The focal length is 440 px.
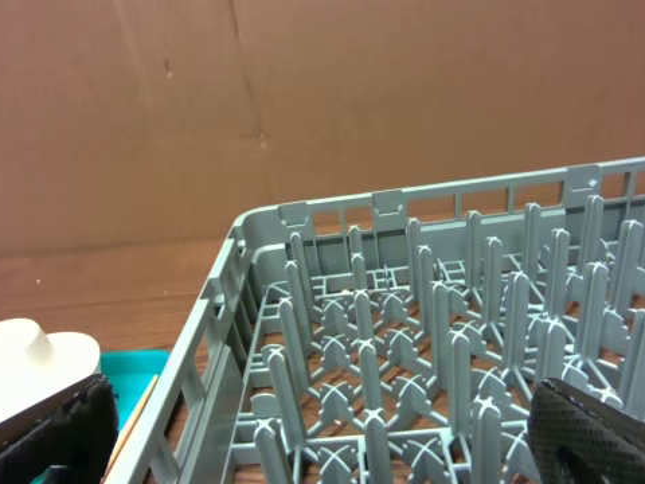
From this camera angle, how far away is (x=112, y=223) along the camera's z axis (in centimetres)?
65.8

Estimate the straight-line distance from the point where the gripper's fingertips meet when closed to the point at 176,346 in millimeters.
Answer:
183

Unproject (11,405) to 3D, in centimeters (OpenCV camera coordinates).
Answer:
(-21.5, 11.3, 29.8)

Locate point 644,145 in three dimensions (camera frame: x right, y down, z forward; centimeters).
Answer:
(40.9, -12.2, 55.0)

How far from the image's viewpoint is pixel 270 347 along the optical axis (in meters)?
0.39

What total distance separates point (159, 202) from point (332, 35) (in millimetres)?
335

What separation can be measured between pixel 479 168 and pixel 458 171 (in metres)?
0.03

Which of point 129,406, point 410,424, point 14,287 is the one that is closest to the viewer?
point 410,424

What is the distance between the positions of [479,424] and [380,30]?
0.45 m

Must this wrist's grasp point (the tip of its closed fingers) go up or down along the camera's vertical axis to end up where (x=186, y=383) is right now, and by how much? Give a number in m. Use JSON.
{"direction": "down", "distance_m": 0.048}

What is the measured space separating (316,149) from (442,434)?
0.40m

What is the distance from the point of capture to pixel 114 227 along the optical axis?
0.66 metres

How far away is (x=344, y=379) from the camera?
35.3 centimetres

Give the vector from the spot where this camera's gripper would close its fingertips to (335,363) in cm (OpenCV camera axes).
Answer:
(1.1, 6.7, 27.0)

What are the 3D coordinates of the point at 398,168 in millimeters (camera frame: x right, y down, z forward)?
(102, -98, 585)

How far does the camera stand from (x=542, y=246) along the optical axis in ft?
1.45

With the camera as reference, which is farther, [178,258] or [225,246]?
[178,258]

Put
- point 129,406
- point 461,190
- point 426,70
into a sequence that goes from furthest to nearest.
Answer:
point 426,70 > point 461,190 > point 129,406

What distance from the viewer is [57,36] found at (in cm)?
54.3

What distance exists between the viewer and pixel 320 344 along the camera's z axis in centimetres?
39.9

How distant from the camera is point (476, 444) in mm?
226

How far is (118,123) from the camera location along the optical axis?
0.59 metres

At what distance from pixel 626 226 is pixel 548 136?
0.24m

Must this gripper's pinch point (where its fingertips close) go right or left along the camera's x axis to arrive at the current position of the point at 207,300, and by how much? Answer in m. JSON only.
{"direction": "left", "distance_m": 0.078}

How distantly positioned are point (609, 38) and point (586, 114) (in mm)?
87

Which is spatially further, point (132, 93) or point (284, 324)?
point (132, 93)

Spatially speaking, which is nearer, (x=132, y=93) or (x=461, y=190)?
(x=461, y=190)
